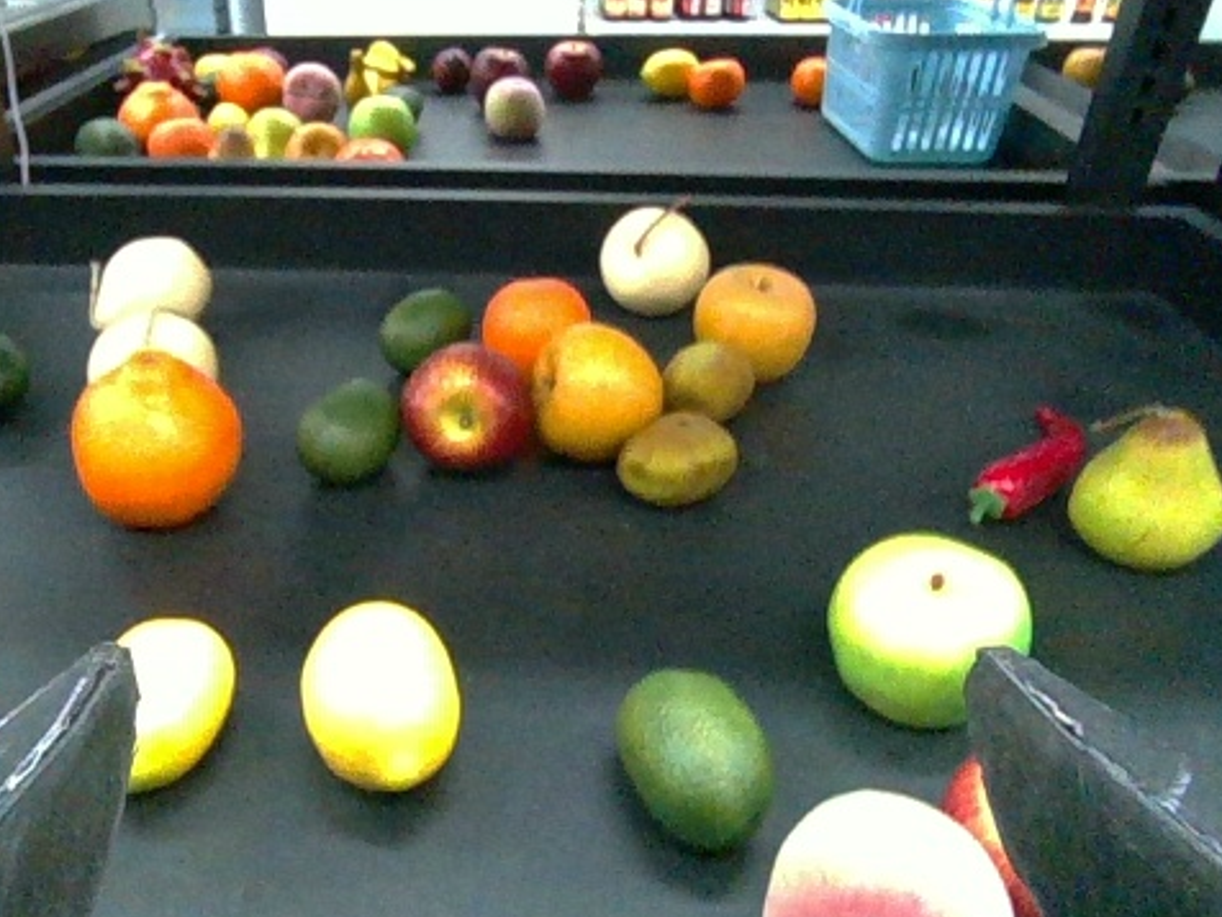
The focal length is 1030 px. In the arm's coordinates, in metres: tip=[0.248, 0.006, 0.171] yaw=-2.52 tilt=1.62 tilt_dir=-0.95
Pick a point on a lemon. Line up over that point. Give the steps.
Lemon: pixel (381, 694)
Going straight down, the gripper lands: below the image
Error right in the image ≈ -0.048 m
Error up in the image ≈ 0.254 m
Image right, in the arm's axes = (cos(yaw), sin(yaw)) = (cos(-2.52), sin(-2.52)) = (-0.813, -0.582)
Image up, in the arm's axes = (-sin(yaw), cos(yaw)) = (0.582, -0.813)
Move = error right · image right + error up · image up = -0.048 · (-0.813, -0.582) + 0.254 · (0.582, -0.813) = (0.187, -0.179) m
Goal = tip + move = (0.248, 0.006) + (0.187, -0.179) = (0.435, -0.173) m
Distance to move = √(0.187² + (-0.179)²) = 0.259 m
Lined up before moving (within 0.02 m)? 0.259 ≥ 0.02, so no
